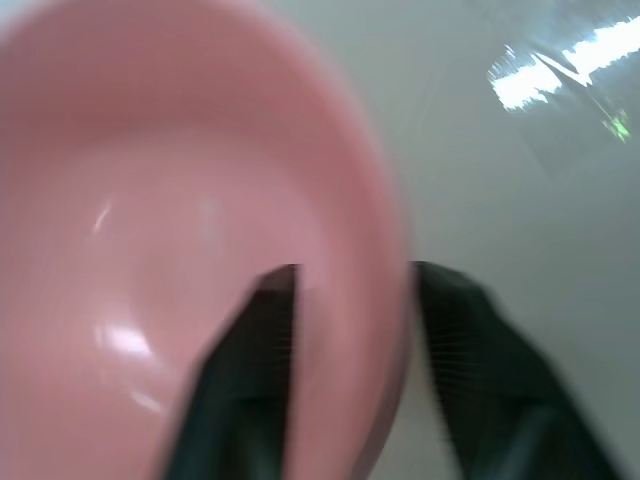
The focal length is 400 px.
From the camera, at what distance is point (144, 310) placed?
0.134m

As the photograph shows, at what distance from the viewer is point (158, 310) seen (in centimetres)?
13.3

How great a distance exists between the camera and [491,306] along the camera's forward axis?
75mm

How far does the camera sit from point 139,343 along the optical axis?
13.4cm

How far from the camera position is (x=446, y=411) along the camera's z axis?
0.256 ft

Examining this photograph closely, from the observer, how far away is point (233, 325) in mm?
75

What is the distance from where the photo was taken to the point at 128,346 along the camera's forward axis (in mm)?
134

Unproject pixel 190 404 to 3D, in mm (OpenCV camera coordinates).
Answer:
(-22, 28, 66)

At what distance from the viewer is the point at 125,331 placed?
0.442ft

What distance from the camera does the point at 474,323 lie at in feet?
0.237
